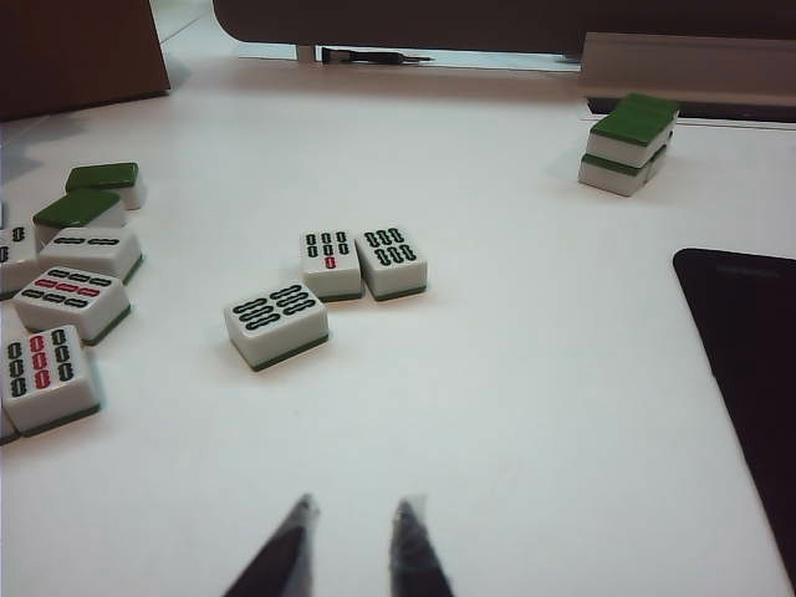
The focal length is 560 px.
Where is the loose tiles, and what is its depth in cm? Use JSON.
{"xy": [330, 280], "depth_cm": 32.0}
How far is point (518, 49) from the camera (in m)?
0.66
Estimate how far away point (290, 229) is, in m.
0.40
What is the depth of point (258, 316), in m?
0.28
